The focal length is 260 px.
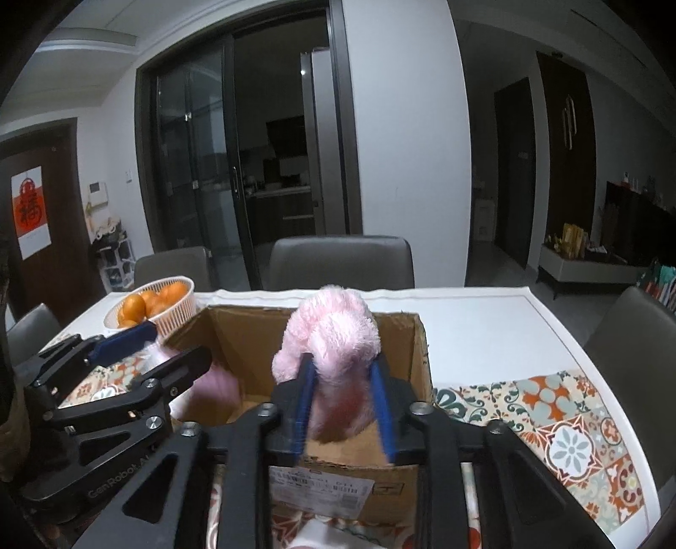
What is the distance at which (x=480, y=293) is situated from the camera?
1.767 feet

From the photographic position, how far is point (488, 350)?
1.228ft

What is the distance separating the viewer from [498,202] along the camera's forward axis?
2.846m

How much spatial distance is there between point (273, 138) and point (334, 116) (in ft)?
7.603

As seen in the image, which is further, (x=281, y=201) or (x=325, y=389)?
(x=281, y=201)

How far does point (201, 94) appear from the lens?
115.5cm

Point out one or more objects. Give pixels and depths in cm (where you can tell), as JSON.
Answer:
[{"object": "tablecloth", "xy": [561, 427]}, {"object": "pink fluffy toy", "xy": [334, 351], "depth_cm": 11.2}]

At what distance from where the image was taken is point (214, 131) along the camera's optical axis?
4.206 feet

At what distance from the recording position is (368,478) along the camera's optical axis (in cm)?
10.6

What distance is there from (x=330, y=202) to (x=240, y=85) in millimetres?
2944

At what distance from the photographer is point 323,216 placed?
1.576 m

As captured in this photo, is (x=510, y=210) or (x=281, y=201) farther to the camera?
(x=281, y=201)

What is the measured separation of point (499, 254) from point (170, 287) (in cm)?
325.4

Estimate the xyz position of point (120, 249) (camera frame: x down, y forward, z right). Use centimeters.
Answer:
(-32.9, 148.8, -174.7)

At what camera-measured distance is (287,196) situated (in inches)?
126.15

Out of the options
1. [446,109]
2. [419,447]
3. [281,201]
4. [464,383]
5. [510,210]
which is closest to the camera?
[419,447]

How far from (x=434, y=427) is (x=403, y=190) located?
131.7 centimetres

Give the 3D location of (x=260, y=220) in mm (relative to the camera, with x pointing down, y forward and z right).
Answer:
(-969, 3365, -1108)
